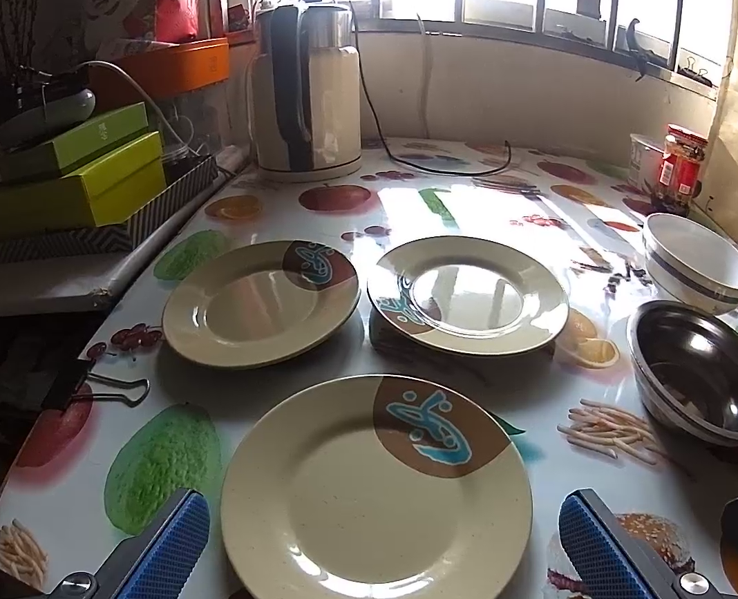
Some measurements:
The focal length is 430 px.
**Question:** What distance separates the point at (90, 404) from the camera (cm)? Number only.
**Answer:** 24.6

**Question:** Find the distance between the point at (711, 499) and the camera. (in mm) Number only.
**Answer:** 170

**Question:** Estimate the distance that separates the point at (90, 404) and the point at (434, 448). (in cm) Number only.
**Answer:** 23.4

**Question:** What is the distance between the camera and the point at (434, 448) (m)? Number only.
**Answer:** 0.212

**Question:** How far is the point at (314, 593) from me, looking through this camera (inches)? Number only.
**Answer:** 5.8

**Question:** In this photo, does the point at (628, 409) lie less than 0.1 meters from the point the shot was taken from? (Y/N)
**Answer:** N

